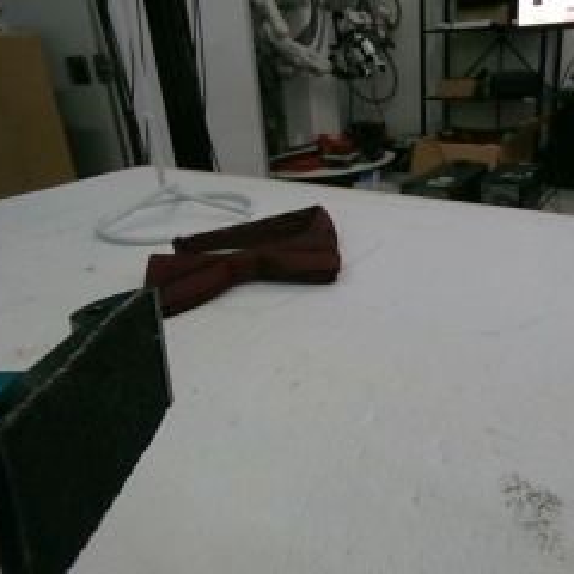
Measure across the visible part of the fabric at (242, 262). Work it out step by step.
Real size ≈ 12.0 cm
Edge pixels: (149, 284), (336, 241)
Size in the image = √((336 - 149)² + (284 - 241)²) = 192 px
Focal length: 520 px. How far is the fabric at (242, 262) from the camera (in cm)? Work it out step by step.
Distance from the camera = focal length · real size / size in the image = 520 · 12.0 / 192 = 32.5 cm
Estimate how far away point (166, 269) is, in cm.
31.7
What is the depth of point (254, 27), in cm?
278.9
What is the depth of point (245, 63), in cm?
246.1
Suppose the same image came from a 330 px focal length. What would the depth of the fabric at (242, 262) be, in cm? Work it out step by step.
Distance from the camera = focal length · real size / size in the image = 330 · 12.0 / 192 = 20.6 cm
